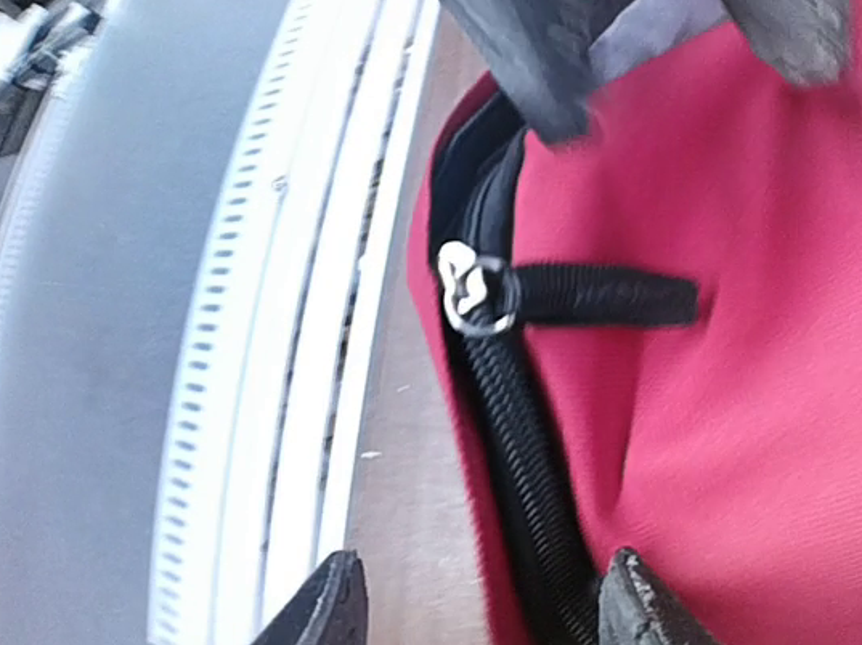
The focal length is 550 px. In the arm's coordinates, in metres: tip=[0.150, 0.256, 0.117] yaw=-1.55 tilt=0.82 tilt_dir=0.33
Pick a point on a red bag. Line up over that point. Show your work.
Red bag: pixel (776, 445)
Going straight down, the gripper lands at: (482, 576)
Gap right in the image ≈ 0.056 m
Gap up in the image ≈ 0.021 m
Image right, in the arm's axes = (cos(yaw), sin(yaw)) = (cos(-1.55), sin(-1.55)) = (0.021, -1.000)
Image up, in the arm's axes = (-sin(yaw), cos(yaw)) = (1.000, 0.021)
Move = gap right × image right + gap up × image up = 0.056 × (0.021, -1.000) + 0.021 × (1.000, 0.021) = (0.022, -0.056) m
New position = tip + move = (0.150, 0.256) + (0.022, -0.056) = (0.172, 0.200) m
Length of the move = √(0.022² + (-0.056)²) = 0.060 m
Lined up already (within 0.02 m)? 0.060 ≥ 0.02, so no
